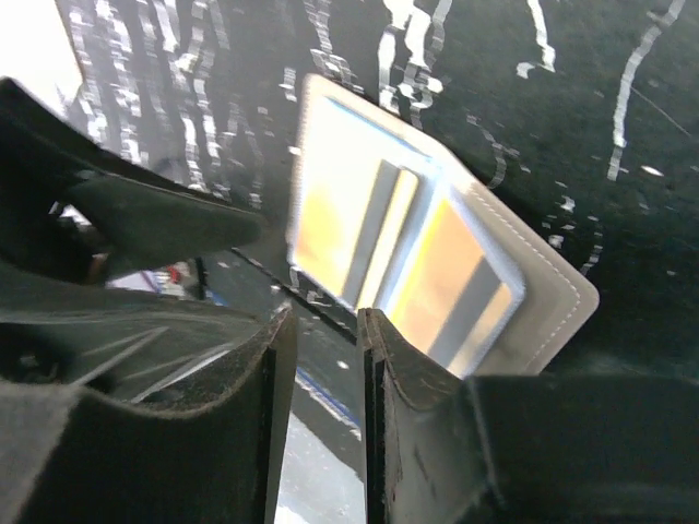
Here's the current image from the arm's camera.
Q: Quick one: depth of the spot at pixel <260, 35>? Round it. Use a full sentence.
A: Relative to the camera, the spot at pixel <260, 35> sits at a depth of 23 cm.
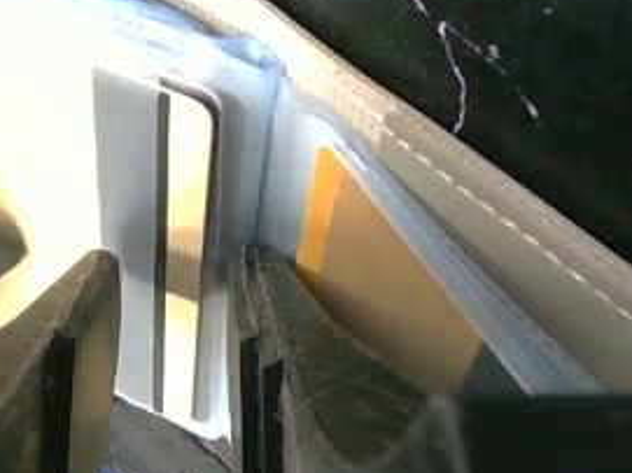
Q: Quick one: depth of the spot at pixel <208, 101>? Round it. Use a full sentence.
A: Relative to the camera, the spot at pixel <208, 101> sits at a depth of 13 cm.
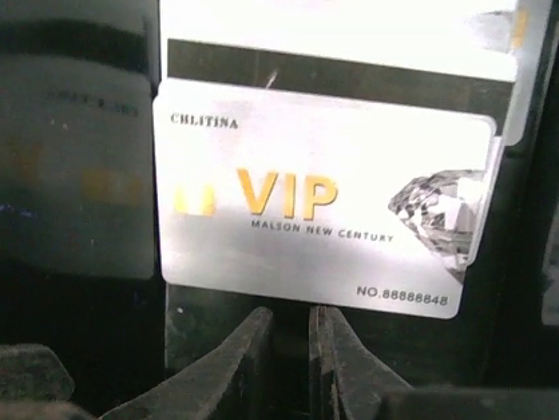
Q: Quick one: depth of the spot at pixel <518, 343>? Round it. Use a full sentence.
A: Relative to the camera, the spot at pixel <518, 343> sits at a depth of 12 cm.
